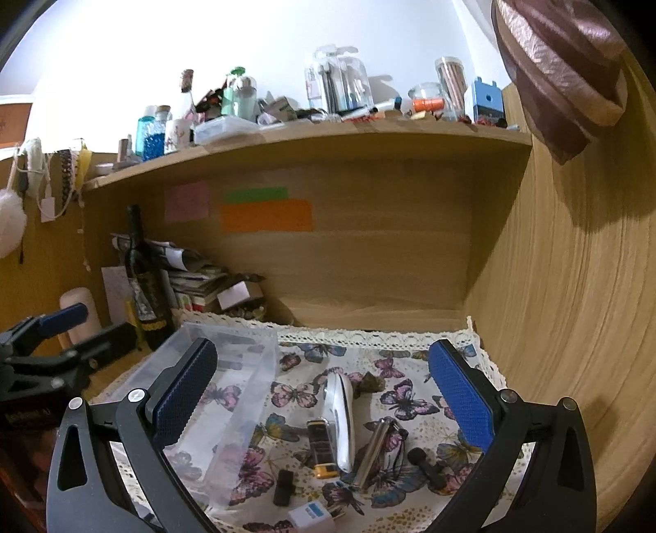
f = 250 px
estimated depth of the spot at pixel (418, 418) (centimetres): 27.0
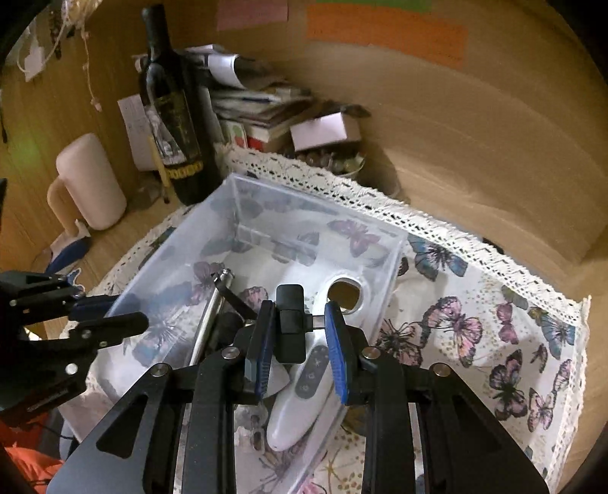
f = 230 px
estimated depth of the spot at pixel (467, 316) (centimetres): 19.2
